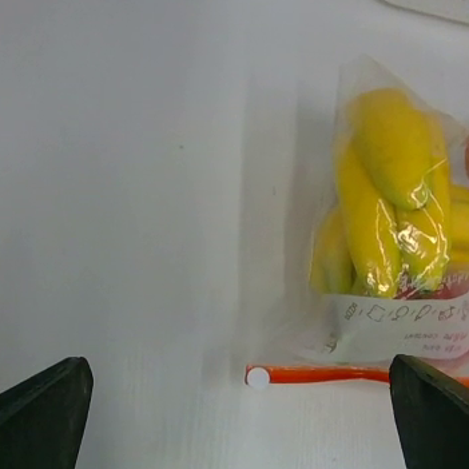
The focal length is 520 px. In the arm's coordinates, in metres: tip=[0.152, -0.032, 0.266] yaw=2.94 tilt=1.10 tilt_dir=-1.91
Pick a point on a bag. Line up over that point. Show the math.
Bag: at (444, 231)
Where the gripper would land: (154, 398)
Error right in the picture ≈ 0.165 m
Error up in the picture ≈ 0.099 m
Picture right, in the arm's axes = (cos(yaw), sin(yaw)) = (cos(2.94), sin(2.94)) = (-0.980, 0.200)
Picture up, in the arm's axes = (-sin(yaw), cos(yaw)) = (-0.200, -0.980)
Move = error right · picture right + error up · picture up = 0.165 · (-0.980, 0.200) + 0.099 · (-0.200, -0.980) = (-0.182, -0.064) m
Goal = tip + move = (0.152, -0.032) + (-0.182, -0.064) = (-0.030, -0.096) m
Distance to move = √((-0.182)² + (-0.064)²) = 0.193 m
Lined up before the move (within 0.02 m)? 0.193 ≥ 0.02, so no
